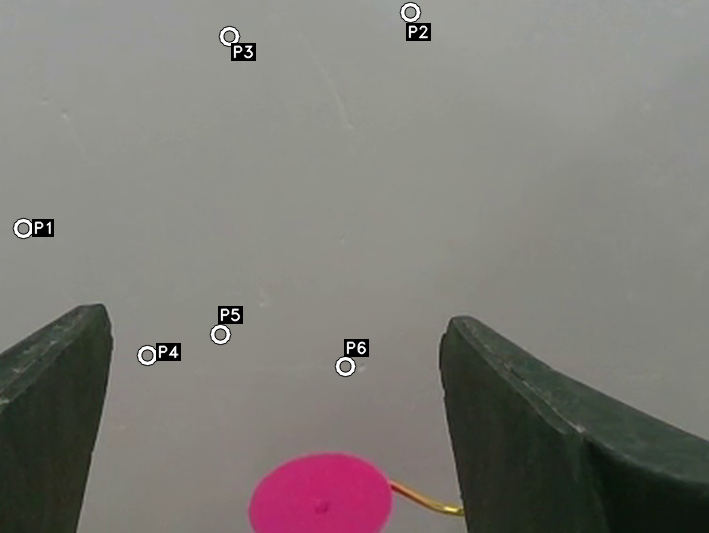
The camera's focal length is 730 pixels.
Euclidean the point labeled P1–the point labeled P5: 16.2 centimetres
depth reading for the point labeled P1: 50.5 centimetres
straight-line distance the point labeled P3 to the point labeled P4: 24.4 centimetres
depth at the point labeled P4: 54.4 centimetres
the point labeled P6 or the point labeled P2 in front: the point labeled P2
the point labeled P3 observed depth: 45.4 centimetres
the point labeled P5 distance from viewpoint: 53.6 centimetres
